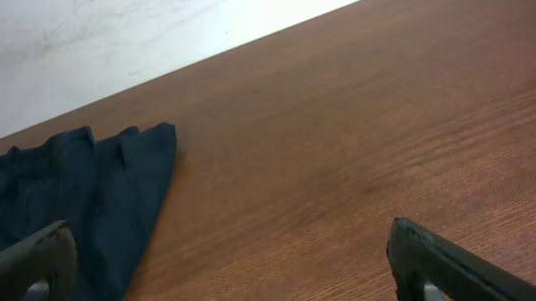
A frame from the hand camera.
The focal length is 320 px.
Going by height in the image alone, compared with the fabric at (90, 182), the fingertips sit lower.
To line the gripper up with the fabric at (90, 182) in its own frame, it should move 146 mm left and 127 mm down.
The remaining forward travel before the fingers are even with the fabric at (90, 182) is 195 mm.
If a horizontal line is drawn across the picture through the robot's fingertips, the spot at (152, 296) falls below it.
